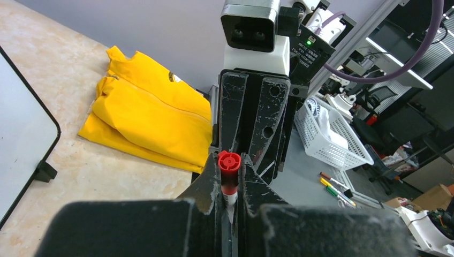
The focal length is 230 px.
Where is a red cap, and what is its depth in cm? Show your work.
Location: (229, 163)
Opposite edges: (218, 161), (240, 161)
Span in pixels = 240 - 218 = 22 px
True span: about 1.2 cm
Depth = focal length * true span / span in pixels = 230 * 1.2 / 22 = 12.5 cm
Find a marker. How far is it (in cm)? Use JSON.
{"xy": [324, 181], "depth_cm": 73.2}
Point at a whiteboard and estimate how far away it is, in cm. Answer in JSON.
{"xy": [29, 126], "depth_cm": 30.1}
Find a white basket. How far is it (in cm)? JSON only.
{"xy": [344, 159], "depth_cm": 84.2}
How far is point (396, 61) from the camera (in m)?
0.838
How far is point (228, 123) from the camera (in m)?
0.192
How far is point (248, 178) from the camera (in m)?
0.109
